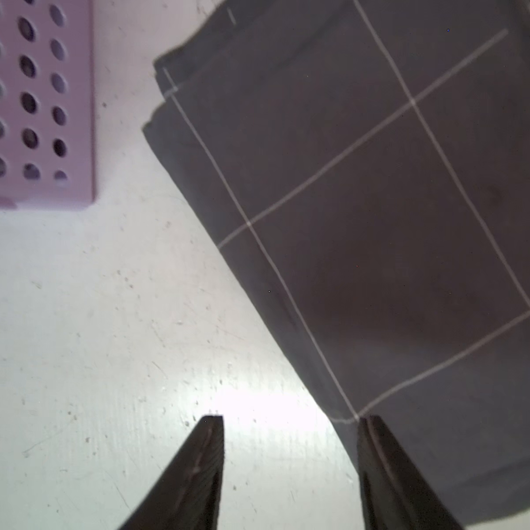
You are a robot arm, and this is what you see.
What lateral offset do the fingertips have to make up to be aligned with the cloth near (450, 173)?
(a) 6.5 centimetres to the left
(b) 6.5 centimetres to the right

(b) 6.5 centimetres to the right

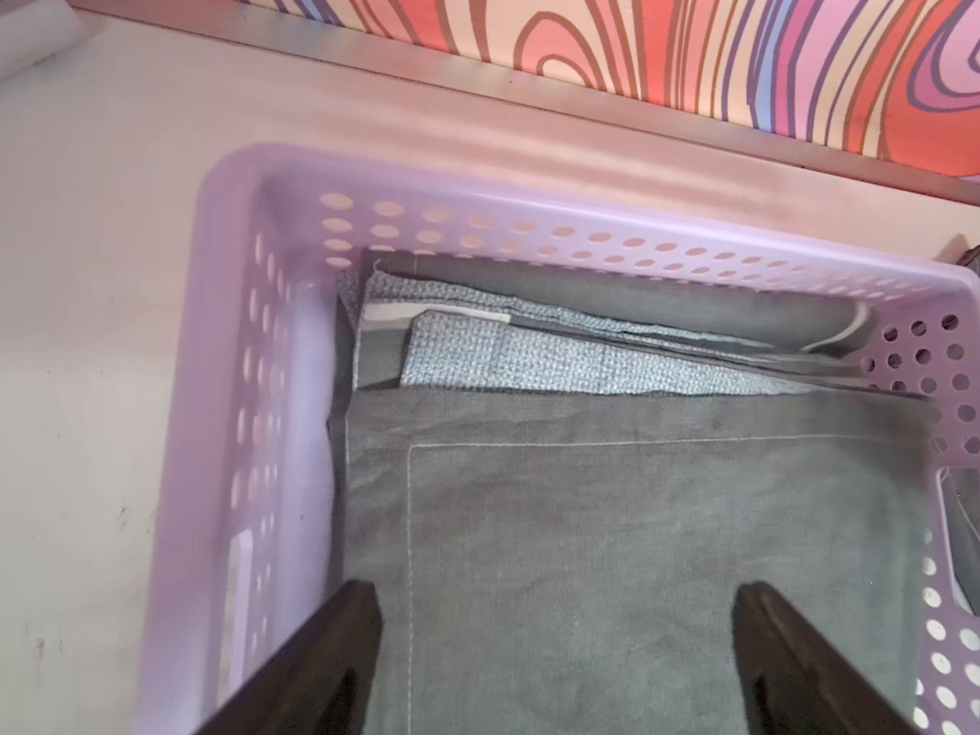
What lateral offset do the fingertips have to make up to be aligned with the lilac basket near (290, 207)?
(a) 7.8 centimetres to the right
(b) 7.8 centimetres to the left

(b) 7.8 centimetres to the left

